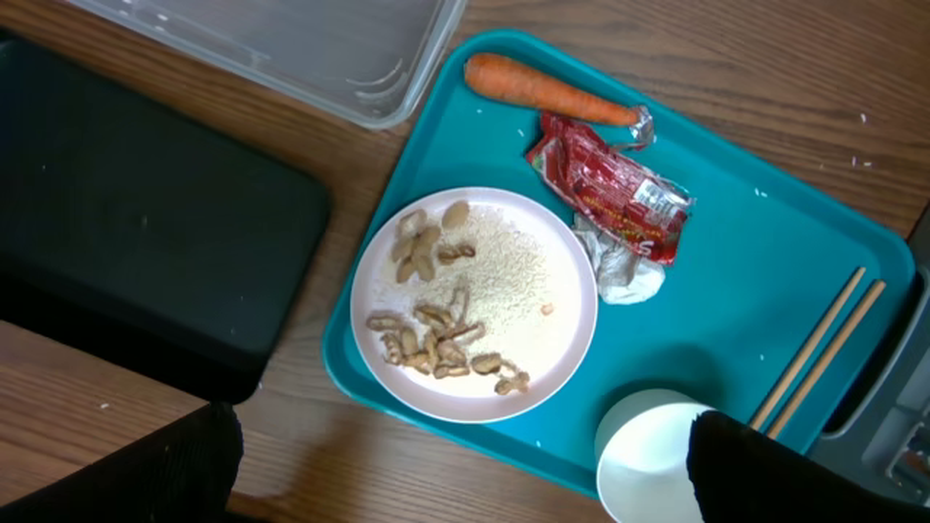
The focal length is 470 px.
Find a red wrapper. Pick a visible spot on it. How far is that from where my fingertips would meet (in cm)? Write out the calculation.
Where the fingertips would meet: at (461, 429), depth ≈ 9.5 cm
Red wrapper: at (615, 191), depth ≈ 34.6 cm
Ahead = object depth − fingertip depth = 34.6 − 9.5 = 25.1 cm
Right of the fingertips ≈ 11.1 cm
Down from the fingertips ≈ -8.6 cm
Total distance = √(ahead² + right² + down²) = √(25.1² + 11.1² + (-8.6)²) = 28.8 cm
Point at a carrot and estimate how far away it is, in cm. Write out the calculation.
Position in the image: (504, 80)
Opposite edges: (465, 66), (635, 123)
Size in the image = √((635 − 465)² + (123 − 66)²) = 179 px
Actual size ≈ 12.8 cm
Distance from the camera = focal length × actual size ÷ size in the image = 470 × 12.8 ÷ 179 = 33.6 cm
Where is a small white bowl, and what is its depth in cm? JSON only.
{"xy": [644, 429], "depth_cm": 40.0}
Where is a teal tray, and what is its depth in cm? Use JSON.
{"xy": [705, 342], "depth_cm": 39.2}
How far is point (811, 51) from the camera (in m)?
0.349
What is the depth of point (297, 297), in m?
0.372
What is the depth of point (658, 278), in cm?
34.7
